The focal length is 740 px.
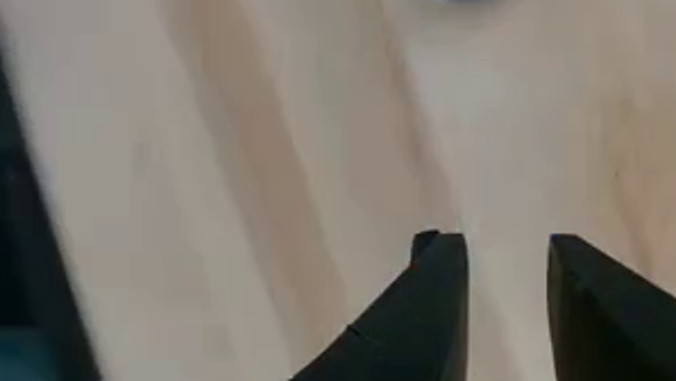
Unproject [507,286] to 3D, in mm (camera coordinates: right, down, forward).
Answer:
(50, 28, 215)

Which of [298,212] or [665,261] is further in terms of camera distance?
[298,212]

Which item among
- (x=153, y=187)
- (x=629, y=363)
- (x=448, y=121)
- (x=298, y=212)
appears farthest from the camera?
(x=153, y=187)

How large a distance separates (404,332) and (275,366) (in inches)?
7.06

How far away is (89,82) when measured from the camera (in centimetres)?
26.8

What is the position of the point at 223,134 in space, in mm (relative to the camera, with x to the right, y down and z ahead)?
(-36, -18, 249)

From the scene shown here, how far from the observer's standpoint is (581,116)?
203 mm

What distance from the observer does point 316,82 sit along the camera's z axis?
0.23m

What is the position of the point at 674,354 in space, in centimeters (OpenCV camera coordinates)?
(3.2, 1.5, 6.6)

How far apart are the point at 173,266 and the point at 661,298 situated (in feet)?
0.66

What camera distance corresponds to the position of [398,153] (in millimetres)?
225

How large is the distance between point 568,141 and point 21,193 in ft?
0.63

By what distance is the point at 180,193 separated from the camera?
10.10 inches

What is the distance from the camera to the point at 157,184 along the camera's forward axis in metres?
0.26

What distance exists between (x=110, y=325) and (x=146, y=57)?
0.09m

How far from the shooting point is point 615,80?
198 mm

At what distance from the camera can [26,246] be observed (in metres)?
0.28

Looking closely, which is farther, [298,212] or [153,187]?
[153,187]

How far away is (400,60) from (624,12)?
0.222ft

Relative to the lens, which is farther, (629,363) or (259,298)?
(259,298)

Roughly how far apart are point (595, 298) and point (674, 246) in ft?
0.43

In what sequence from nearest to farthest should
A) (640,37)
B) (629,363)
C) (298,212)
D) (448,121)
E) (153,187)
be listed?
(629,363) → (640,37) → (448,121) → (298,212) → (153,187)

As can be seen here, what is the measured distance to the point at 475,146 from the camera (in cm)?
21.6
